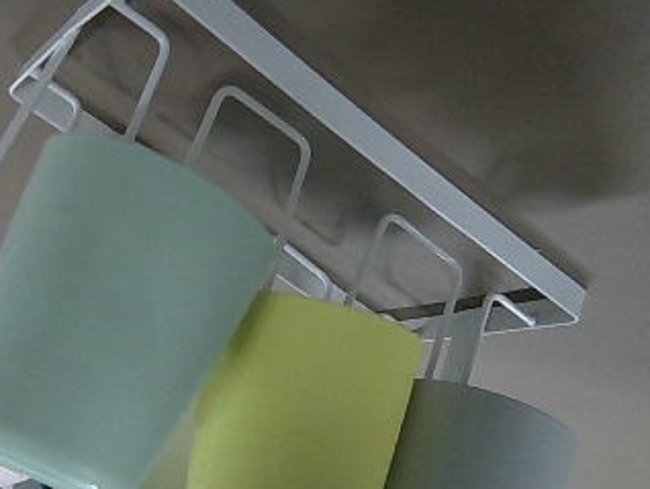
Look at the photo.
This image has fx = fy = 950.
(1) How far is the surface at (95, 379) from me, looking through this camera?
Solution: approximately 0.239 meters
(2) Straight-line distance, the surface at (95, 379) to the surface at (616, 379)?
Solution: approximately 0.308 meters
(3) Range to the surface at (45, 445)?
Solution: approximately 0.233 meters
